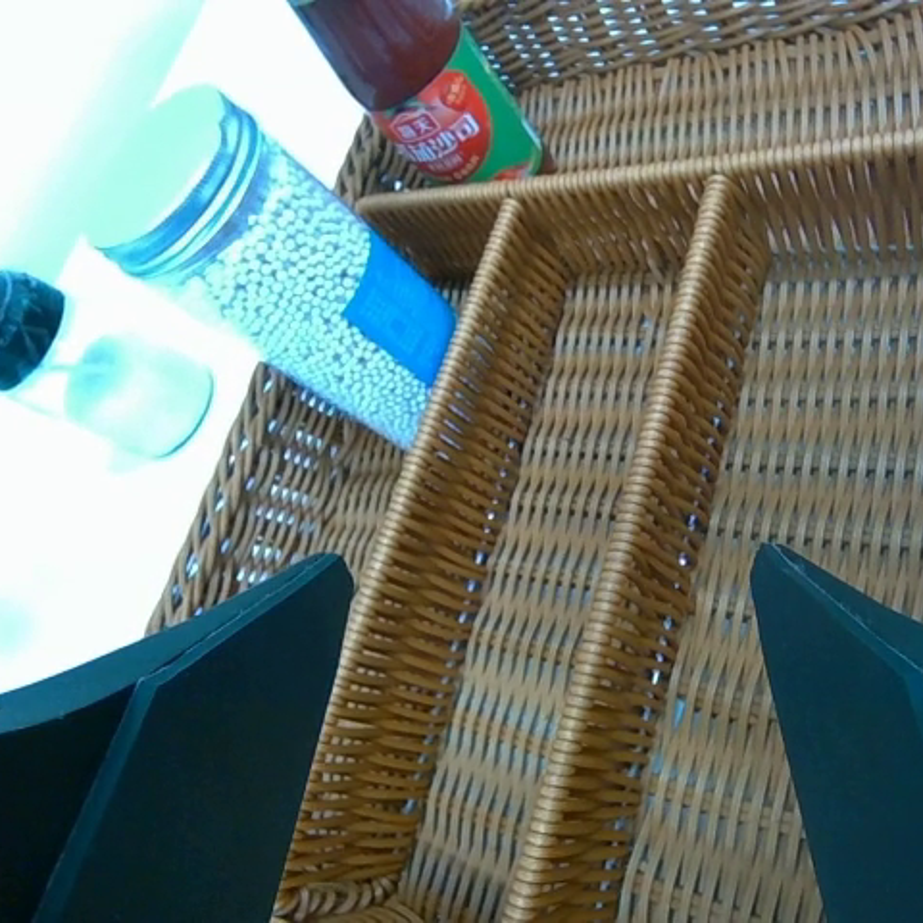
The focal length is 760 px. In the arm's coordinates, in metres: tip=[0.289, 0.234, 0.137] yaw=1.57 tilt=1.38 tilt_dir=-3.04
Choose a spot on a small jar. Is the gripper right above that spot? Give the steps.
Small jar: at (206, 212)
Going straight down, the gripper lands at: (725, 670)
Gap right in the image ≈ -0.084 m
Gap up in the image ≈ 0.103 m
Image right, in the arm's axes = (cos(yaw), sin(yaw)) = (cos(1.57), sin(1.57)) = (0.001, 1.000)
Image up, in the arm's axes = (-sin(yaw), cos(yaw)) = (-1.000, 0.001)
Move = gap right × image right + gap up × image up = -0.084 × (0.001, 1.000) + 0.103 × (-1.000, 0.001) = (-0.103, -0.084) m
New position = tip + move = (0.289, 0.234) + (-0.103, -0.084) = (0.186, 0.150) m
Length of the move = √((-0.103)² + (-0.084)²) = 0.133 m
Lined up (within 0.02 m)? 0.133 ≥ 0.02, so no
